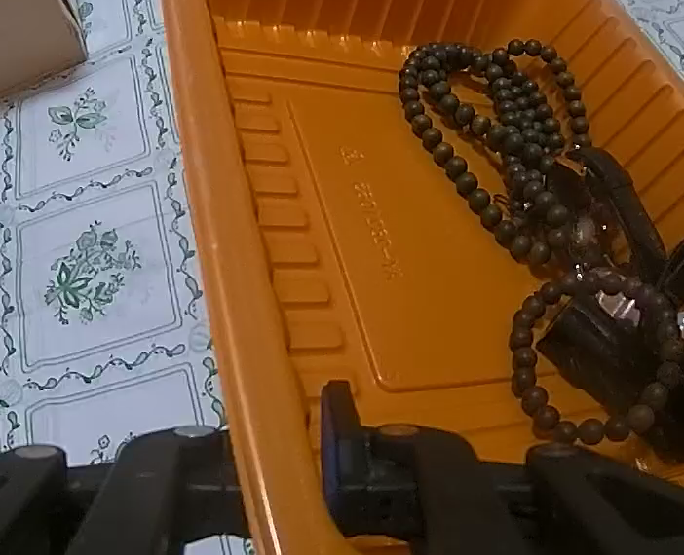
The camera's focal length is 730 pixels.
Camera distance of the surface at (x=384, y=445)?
Estimated at 0.106 metres.

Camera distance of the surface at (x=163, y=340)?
Estimated at 0.290 metres.

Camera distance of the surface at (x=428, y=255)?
Estimated at 0.241 metres.

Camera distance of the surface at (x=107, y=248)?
Estimated at 0.318 metres.

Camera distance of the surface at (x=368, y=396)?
Estimated at 0.198 metres.

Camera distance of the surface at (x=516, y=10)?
Estimated at 0.314 metres.

